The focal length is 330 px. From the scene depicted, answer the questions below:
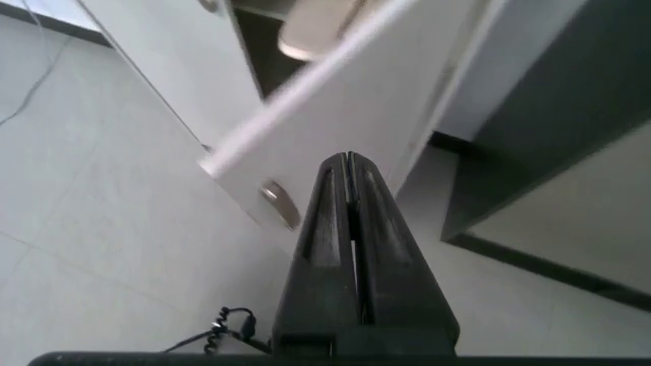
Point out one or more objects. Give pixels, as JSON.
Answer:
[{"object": "door panel", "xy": [346, 112]}]

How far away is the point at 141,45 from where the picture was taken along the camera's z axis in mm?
667
